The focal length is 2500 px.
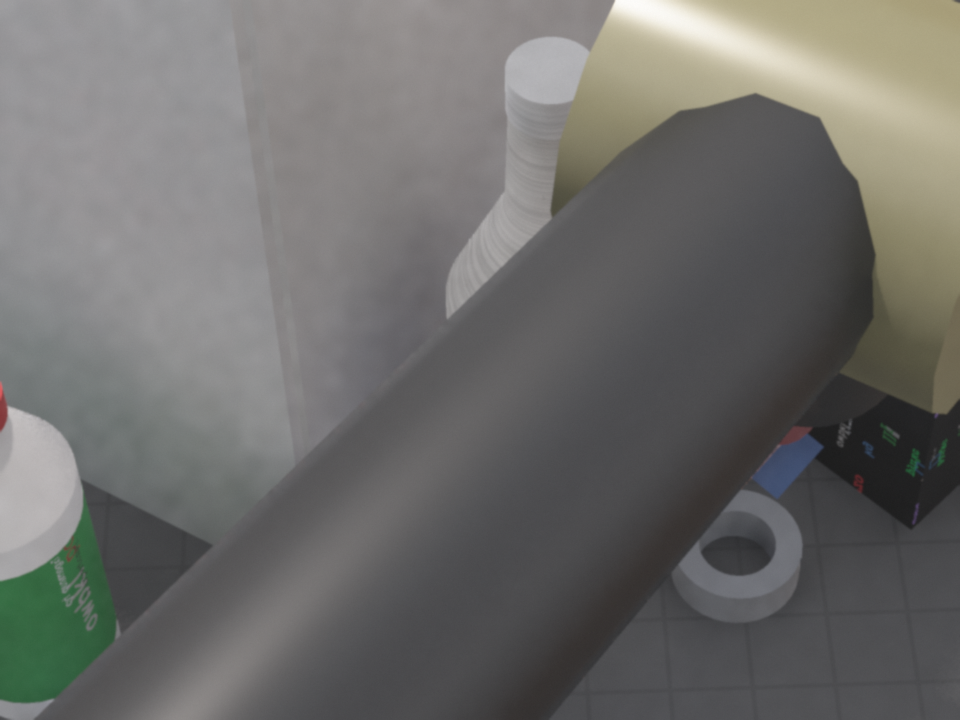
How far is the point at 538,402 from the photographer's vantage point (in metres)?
0.524

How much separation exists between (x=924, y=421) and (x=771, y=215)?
0.439 meters

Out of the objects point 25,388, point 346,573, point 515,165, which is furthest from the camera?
point 25,388

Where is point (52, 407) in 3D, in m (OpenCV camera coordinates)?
(-0.179, 0.020, 1.045)

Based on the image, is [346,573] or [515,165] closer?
[346,573]

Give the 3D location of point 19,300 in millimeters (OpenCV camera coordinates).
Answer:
(-182, -24, 990)

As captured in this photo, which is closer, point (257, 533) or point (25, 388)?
point (257, 533)

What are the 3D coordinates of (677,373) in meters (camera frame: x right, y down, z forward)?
(0.043, 0.003, 0.543)

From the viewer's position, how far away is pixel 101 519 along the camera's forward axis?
3.508 feet

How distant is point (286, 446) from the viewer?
0.961 metres

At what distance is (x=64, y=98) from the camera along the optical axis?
86.1 centimetres

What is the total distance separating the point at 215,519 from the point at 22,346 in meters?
0.107

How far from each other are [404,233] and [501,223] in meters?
0.107

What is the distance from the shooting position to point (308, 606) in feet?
1.575

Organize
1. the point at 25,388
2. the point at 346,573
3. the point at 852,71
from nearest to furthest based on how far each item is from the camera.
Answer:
the point at 346,573 < the point at 852,71 < the point at 25,388

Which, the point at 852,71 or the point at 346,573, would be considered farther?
the point at 852,71

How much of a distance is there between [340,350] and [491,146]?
11.5cm

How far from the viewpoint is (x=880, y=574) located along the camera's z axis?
1.044 meters

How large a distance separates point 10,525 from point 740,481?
411 millimetres

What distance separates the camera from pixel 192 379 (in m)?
0.961

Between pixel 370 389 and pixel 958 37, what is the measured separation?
43.1 cm

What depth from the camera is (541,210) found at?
0.841 meters

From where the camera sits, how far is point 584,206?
58.1 cm
